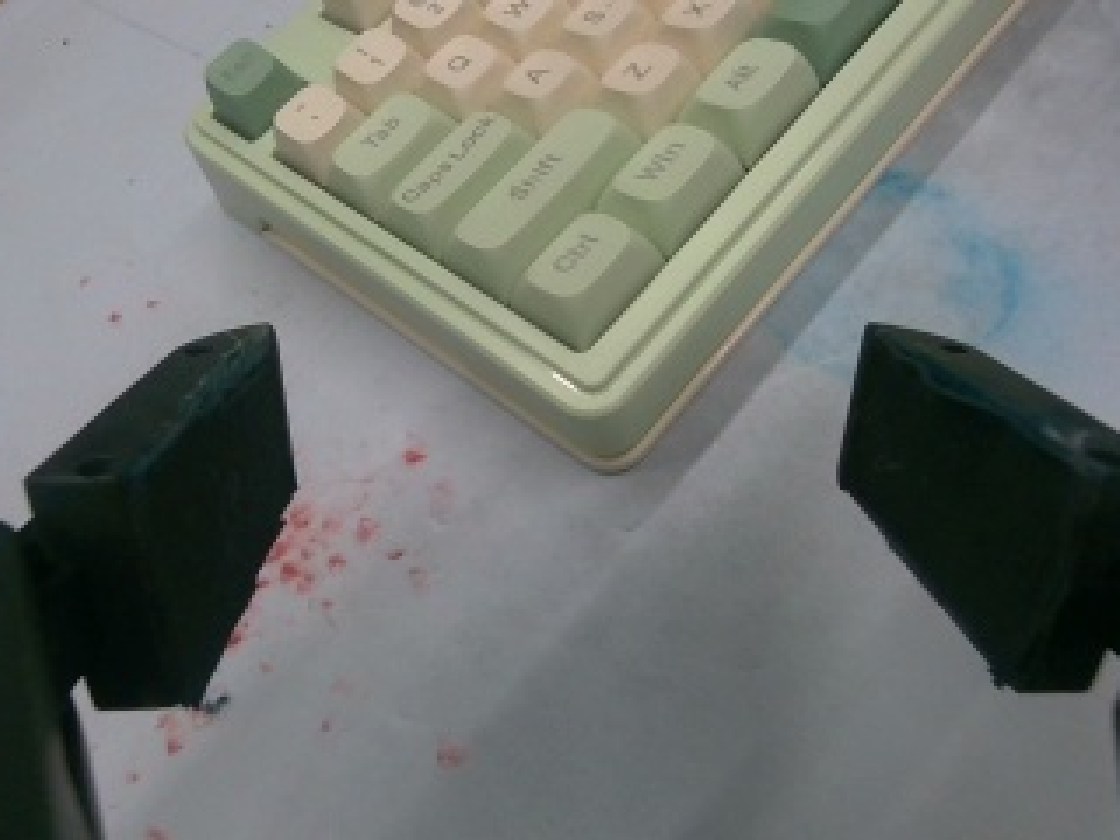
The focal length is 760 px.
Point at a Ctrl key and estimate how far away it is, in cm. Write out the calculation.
Position in the image: (596, 264)
Edge pixels: (543, 328), (629, 227)
Apparent size = sqrt((629 - 543)**2 + (328 - 227)**2) = 133 px
Real size ~ 2.2 cm
Depth = focal length * real size / apparent size = 760 * 2.2 / 133 = 12.6 cm
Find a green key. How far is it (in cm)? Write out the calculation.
Position in the image: (253, 82)
Edge pixels: (219, 121), (272, 56)
Apparent size = sqrt((272 - 219)**2 + (121 - 56)**2) = 84 px
Real size ~ 2.0 cm
Depth = focal length * real size / apparent size = 760 * 2.0 / 84 = 18.1 cm
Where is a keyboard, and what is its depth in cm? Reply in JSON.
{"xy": [561, 173], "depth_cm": 13.9}
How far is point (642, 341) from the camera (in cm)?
12.8
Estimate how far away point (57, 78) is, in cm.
28.7
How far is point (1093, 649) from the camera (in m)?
0.074
